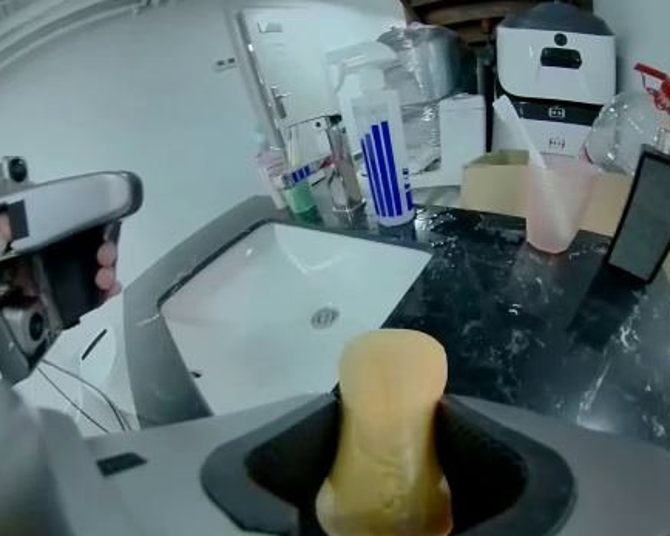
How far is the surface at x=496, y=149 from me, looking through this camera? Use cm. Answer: approx. 89.3 centimetres
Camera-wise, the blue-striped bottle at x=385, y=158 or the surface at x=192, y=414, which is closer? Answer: the surface at x=192, y=414
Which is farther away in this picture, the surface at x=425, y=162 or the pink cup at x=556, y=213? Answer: the surface at x=425, y=162
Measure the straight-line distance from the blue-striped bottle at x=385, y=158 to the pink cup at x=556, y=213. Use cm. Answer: approx. 22.0 centimetres
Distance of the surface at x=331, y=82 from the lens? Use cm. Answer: approx. 252.3 centimetres
